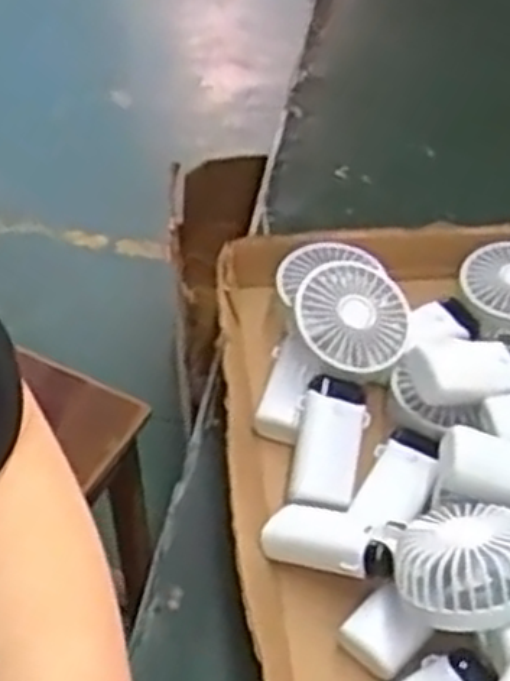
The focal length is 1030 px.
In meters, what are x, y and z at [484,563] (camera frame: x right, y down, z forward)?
(0.131, 0.127, 0.577)

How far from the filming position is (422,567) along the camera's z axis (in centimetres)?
58.2

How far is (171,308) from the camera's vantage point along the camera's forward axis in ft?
6.102

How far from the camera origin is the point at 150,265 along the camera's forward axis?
6.112 feet

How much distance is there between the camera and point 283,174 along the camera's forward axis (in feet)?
3.363

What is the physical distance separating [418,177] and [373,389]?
0.348 metres

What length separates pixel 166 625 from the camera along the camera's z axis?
0.651m

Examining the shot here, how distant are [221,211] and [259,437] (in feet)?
2.866

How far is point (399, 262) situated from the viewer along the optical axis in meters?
0.874

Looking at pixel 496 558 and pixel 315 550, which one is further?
pixel 315 550

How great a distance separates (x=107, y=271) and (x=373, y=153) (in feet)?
3.062

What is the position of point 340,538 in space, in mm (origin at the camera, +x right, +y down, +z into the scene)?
(54, 124, 636)

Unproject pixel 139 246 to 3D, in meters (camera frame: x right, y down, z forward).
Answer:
(-0.211, -0.168, 1.920)

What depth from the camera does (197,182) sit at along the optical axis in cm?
157.7

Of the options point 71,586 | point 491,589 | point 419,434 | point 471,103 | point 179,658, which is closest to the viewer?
point 71,586

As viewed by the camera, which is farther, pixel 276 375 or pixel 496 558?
pixel 276 375

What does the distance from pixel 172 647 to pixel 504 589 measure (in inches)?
8.40

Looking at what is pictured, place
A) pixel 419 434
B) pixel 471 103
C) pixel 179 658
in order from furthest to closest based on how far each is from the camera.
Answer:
pixel 471 103 → pixel 419 434 → pixel 179 658

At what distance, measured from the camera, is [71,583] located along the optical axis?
0.367 meters

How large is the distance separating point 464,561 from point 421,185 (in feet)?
1.846

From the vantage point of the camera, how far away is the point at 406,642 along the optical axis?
613 millimetres

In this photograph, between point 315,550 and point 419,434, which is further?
point 419,434

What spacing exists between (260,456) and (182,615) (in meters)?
0.139
